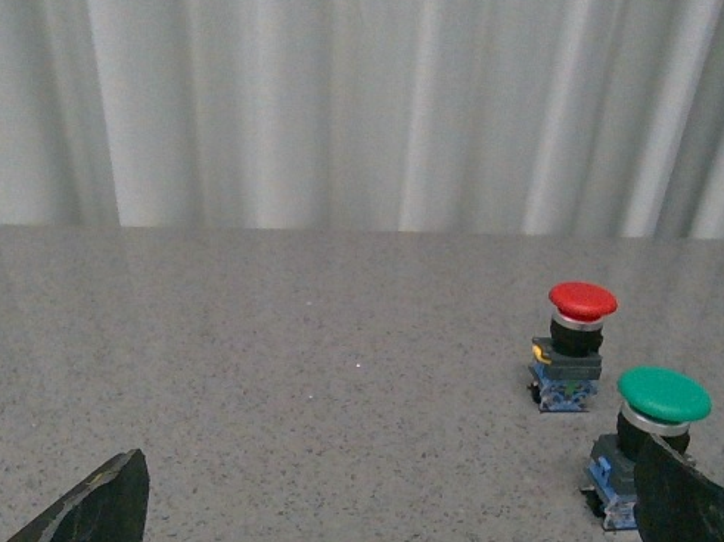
| the red button at (581, 301) lateral displacement (cm) | 13.9 to the right |
| the green button at (659, 393) lateral displacement (cm) | 14.1 to the right |
| fingertip plane to the green button at (659, 393) (cm) | 13.7 |
| viewer distance to the red button at (581, 301) (cm) | 33.9 |
